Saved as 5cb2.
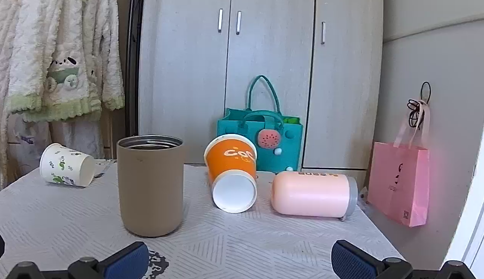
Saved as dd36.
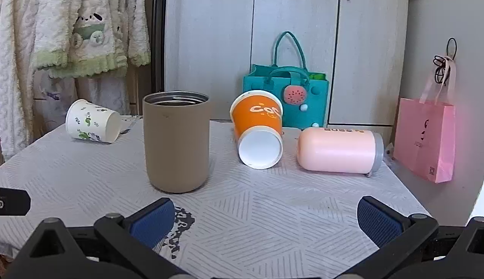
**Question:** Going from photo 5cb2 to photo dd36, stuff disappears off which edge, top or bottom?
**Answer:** top

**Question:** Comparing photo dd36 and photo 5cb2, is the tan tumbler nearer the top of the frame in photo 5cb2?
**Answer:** no

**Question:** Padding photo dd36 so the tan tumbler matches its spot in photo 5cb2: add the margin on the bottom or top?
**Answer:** top

